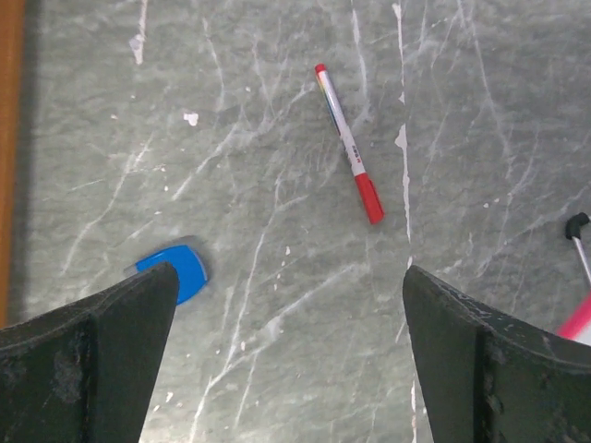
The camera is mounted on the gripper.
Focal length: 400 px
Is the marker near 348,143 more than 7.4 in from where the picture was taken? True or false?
true
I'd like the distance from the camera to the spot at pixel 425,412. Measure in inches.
approx. 12.3 in
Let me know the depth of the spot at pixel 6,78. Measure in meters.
approx. 0.304 m
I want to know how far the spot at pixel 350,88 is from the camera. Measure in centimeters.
approx. 34.3 cm
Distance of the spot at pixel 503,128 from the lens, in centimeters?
approx. 34.4 cm
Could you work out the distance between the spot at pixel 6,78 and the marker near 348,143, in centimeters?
approx. 26.6 cm
